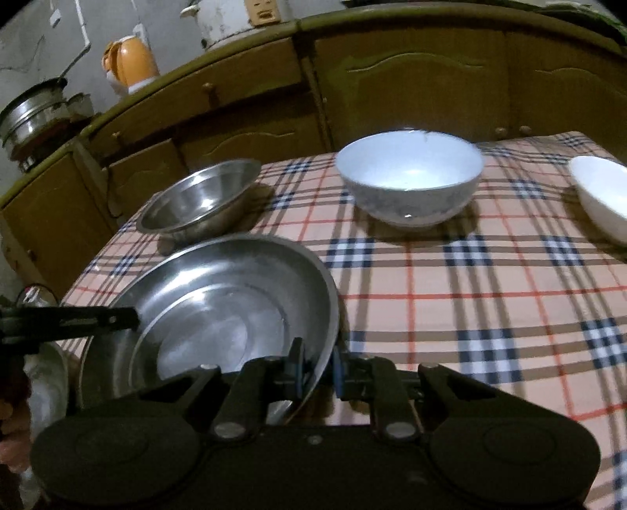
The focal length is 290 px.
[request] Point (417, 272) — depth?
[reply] ~21.1 cm.
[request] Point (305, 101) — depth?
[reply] ~50.2 cm.
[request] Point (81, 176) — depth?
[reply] ~68.7 cm.
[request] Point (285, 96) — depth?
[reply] ~50.1 cm.
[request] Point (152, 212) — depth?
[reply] ~33.1 cm.
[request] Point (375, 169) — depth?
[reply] ~26.1 cm.
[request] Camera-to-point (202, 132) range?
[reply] ~58.7 cm.
